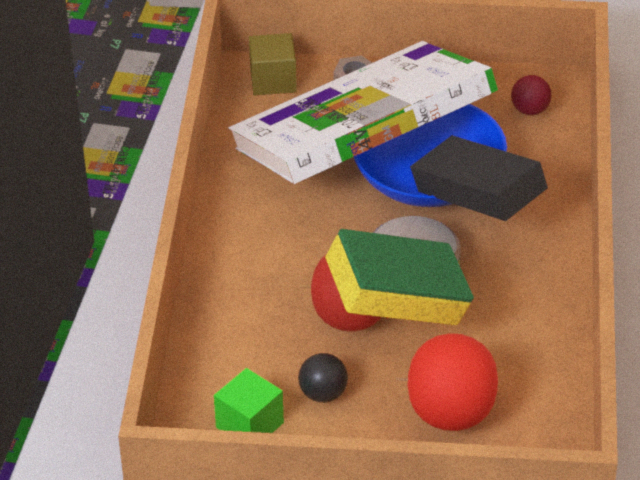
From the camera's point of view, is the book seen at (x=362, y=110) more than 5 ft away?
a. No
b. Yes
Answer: b.
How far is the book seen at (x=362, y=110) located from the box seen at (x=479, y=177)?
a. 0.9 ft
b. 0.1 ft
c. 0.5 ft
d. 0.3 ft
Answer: c.
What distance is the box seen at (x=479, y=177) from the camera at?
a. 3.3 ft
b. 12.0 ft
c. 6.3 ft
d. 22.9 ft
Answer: c.
